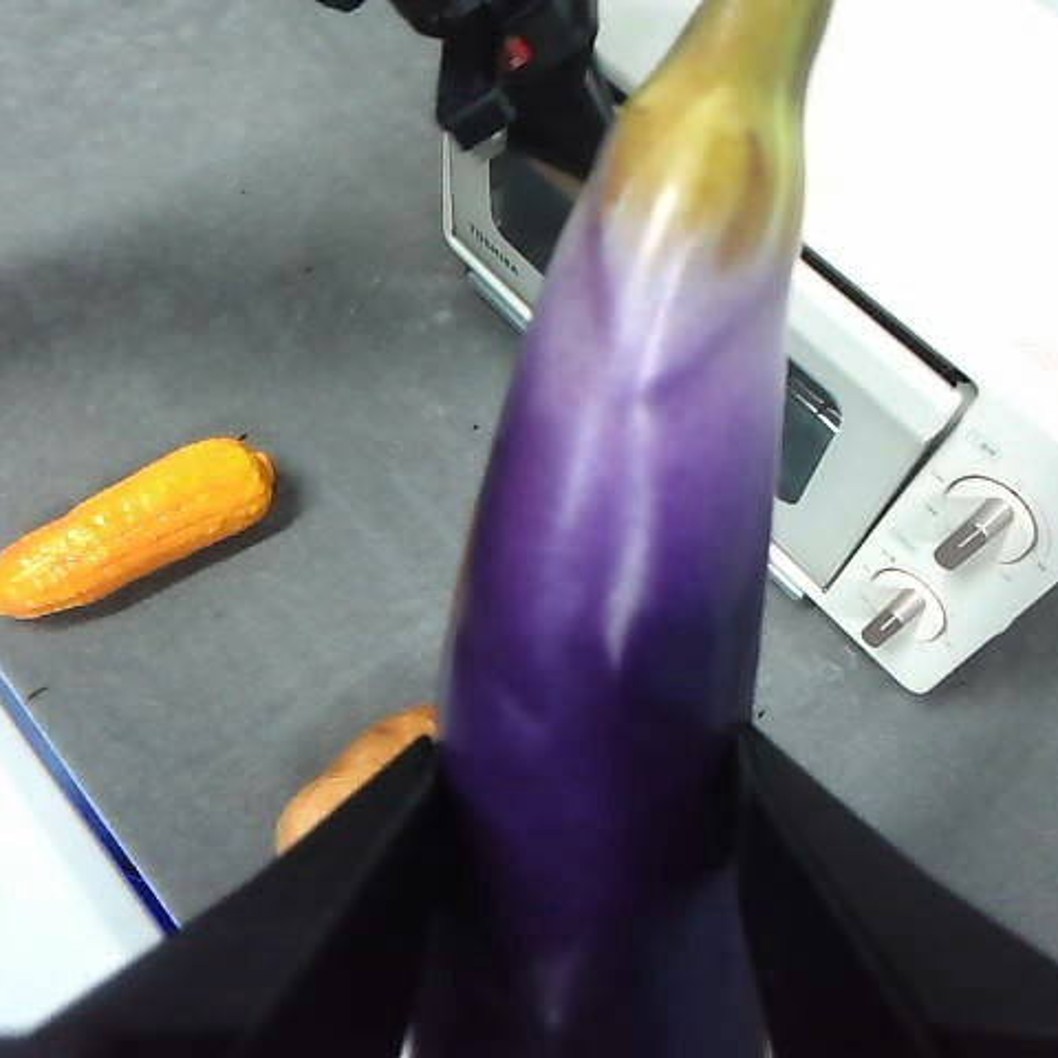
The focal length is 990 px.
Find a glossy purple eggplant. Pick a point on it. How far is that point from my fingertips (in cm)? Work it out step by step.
Where the fingertips would meet: pixel (587, 764), depth ≈ 12.3 cm
Glossy purple eggplant: pixel (609, 605), depth ≈ 9.4 cm
Forward = object depth - fingertip depth = 9.4 - 12.3 = -2.9 cm
Right of the fingertips ≈ 0.2 cm
Down from the fingertips ≈ -2.2 cm
Straight-line distance = sqrt(forward^2 + right^2 + down^2) = sqrt((-2.9)^2 + 0.2^2 + (-2.2)^2) = 3.6 cm
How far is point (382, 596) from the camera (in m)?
0.490
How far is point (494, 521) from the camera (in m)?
0.099
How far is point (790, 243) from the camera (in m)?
0.100
